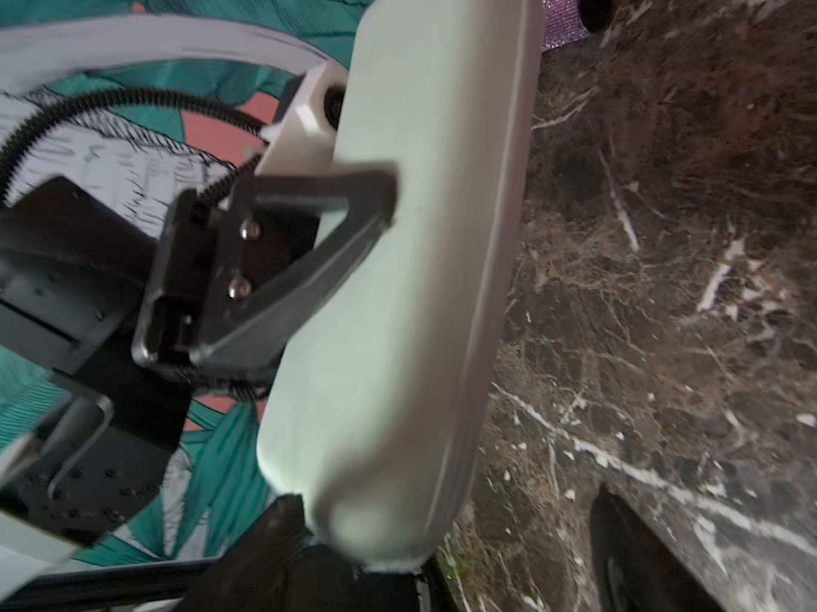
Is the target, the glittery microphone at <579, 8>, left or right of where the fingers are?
right
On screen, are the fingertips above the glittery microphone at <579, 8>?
no
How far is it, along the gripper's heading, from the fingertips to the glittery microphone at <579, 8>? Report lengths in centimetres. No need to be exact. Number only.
29
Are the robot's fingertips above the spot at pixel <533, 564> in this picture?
yes
